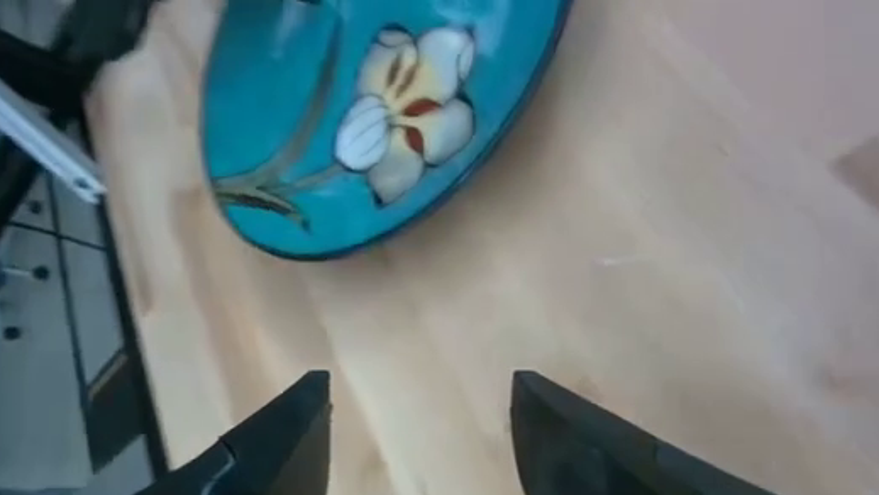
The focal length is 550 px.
[request] how far left or right do the fingers have to go to be in line with the blue-and-white dish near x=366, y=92
[1] 2.1 centimeters right
[2] 2.1 centimeters left
[reply] [2] 2.1 centimeters left
[request] Forward distance along the gripper's pointing direction, fingertips to the blue-and-white dish?
[1] 17.7 centimeters
[2] 10.7 centimeters
[reply] [1] 17.7 centimeters
